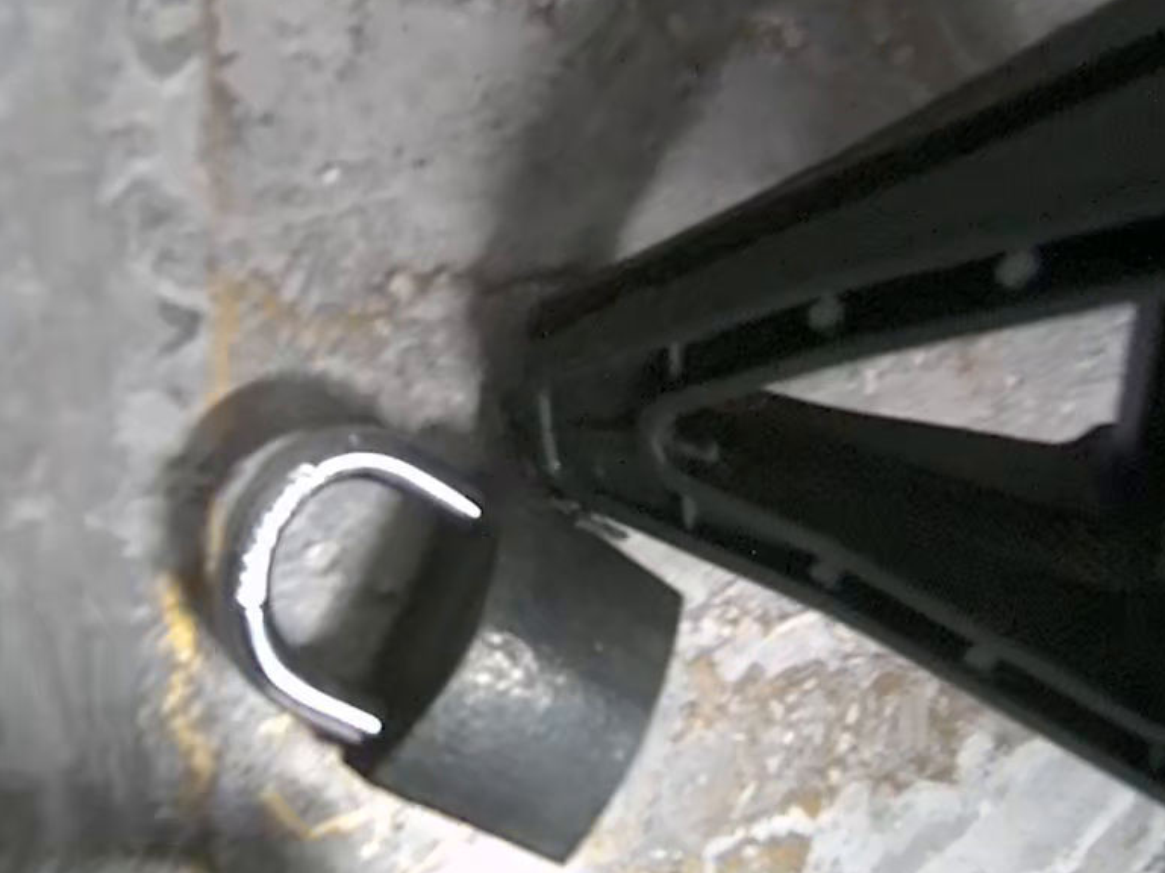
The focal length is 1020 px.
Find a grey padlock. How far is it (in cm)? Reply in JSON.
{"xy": [493, 723], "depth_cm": 9.9}
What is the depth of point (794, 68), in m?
0.132
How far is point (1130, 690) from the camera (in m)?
0.089
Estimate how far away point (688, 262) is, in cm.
10.1
